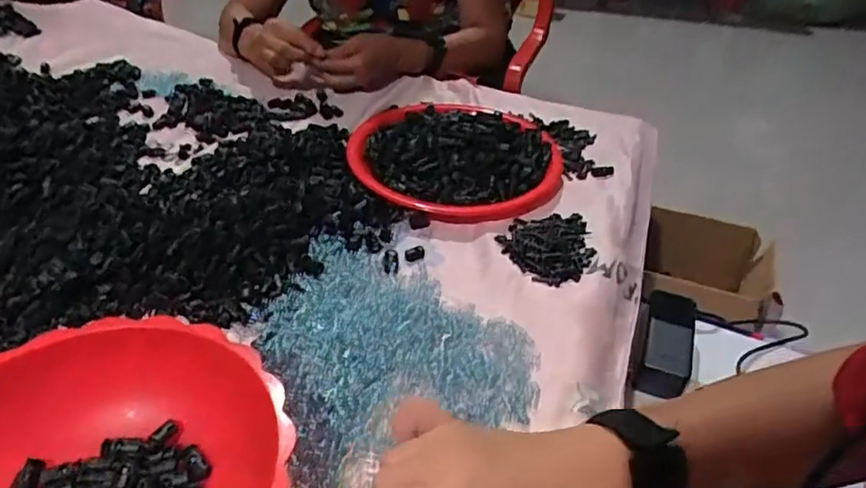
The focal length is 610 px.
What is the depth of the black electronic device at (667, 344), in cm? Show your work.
Opposite edges: (677, 294), (655, 397)
Physical size ≈ 13.0 cm
Apparent size = √((677 − 655)² + (397 − 294)²) = 105 px
Depth = focal length × physical size ÷ apparent size = 610 × 13.0 ÷ 105 = 75.5 cm
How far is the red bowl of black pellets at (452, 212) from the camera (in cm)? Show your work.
Opposite edges: (346, 160), (563, 168)
Physical size ≈ 27.8 cm
Apparent size = √((563 − 346)² + (168 − 160)²) = 217 px
Depth = focal length × physical size ÷ apparent size = 610 × 27.8 ÷ 217 = 78.1 cm
